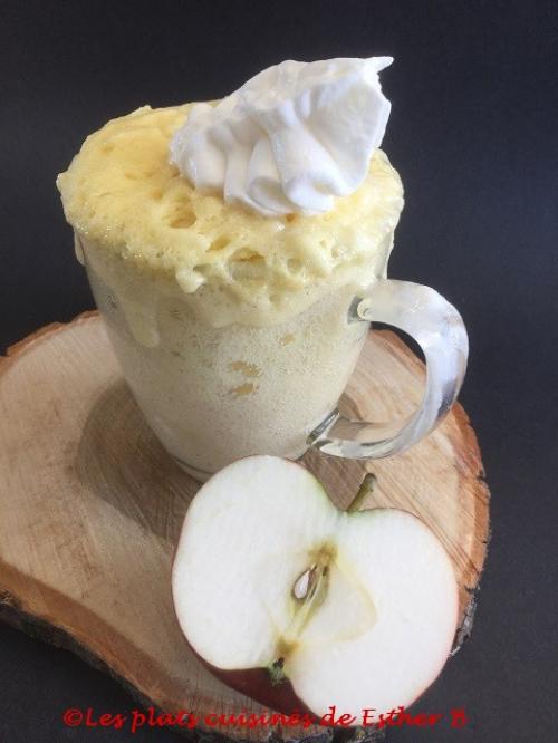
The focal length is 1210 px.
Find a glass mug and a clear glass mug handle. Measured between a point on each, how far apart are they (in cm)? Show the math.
Glass mug: at (270, 369), depth ≈ 33.3 cm
Clear glass mug handle: at (440, 370), depth ≈ 32.8 cm
Gap in the image plane ≈ 4.6 cm
Depth gap = 33.3 - 32.8 = 0.5 cm
Straight-line distance = √(gap in the image plane² + depth gap²) = √(4.6² + 0.5²) = 4.6 cm
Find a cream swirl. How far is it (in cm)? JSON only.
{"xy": [288, 135], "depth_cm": 30.7}
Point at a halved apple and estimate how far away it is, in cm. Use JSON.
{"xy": [310, 592], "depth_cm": 32.1}
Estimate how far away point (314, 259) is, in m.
0.305
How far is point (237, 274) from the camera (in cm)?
30.4
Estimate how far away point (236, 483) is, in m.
0.328
